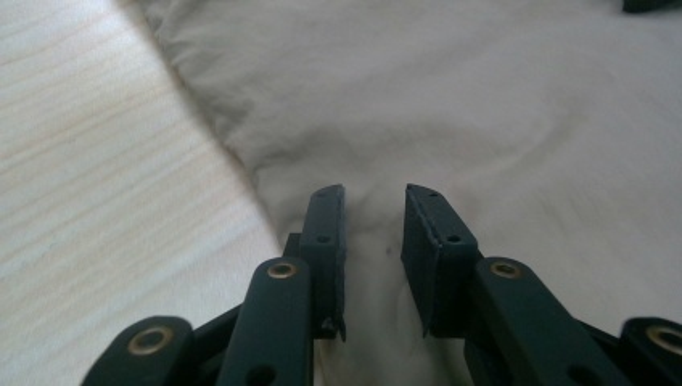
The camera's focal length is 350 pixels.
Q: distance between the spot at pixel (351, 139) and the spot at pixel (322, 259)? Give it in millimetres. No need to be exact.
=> approx. 59 millimetres
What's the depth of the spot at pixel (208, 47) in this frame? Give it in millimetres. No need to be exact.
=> approx. 127 millimetres
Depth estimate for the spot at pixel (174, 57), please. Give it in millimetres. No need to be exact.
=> approx. 123 millimetres
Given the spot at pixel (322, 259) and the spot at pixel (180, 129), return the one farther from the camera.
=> the spot at pixel (180, 129)
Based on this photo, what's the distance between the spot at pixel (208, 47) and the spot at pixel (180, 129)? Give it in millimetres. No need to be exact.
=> approx. 32 millimetres
